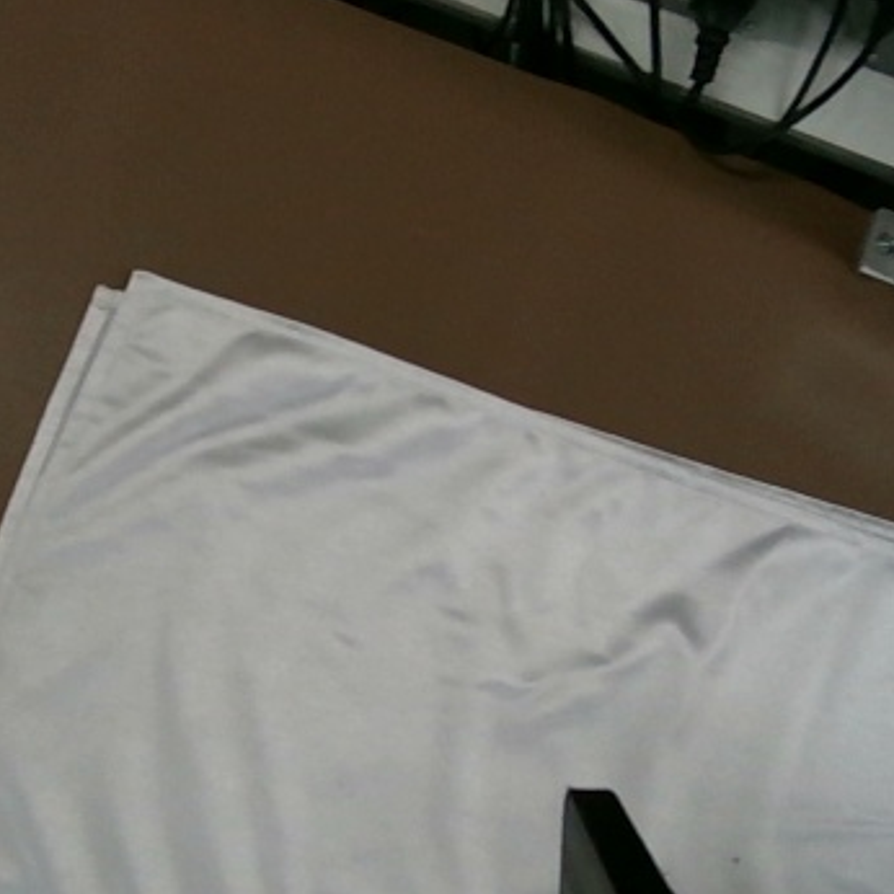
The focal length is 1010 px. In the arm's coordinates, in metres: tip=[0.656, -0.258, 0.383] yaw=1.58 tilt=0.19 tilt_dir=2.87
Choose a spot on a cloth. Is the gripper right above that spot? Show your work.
Cloth: pixel (321, 605)
Going straight down, the gripper lands at: (279, 636)
Offset right in the picture ≈ 0.023 m
Offset up in the picture ≈ 0.016 m
Picture right, in the arm's axes = (cos(yaw), sin(yaw)) = (cos(1.58), sin(1.58)) = (-0.009, 1.000)
Picture up, in the arm's axes = (-sin(yaw), cos(yaw)) = (-1.000, -0.009)
Move = offset right × picture right + offset up × picture up = 0.023 × (-0.009, 1.000) + 0.016 × (-1.000, -0.009) = (-0.016, 0.023) m
Target = tip + move = (0.656, -0.258) + (-0.016, 0.023) = (0.640, -0.235) m
Length of the move = √((-0.016)² + 0.023²) = 0.028 m
Lined up (within 0.02 m)? 0.028 ≥ 0.02, so no
